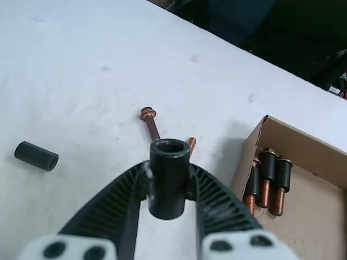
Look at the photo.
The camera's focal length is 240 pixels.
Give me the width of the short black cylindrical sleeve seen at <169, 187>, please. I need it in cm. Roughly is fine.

2 cm

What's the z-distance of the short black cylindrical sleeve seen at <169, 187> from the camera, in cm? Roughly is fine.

12 cm

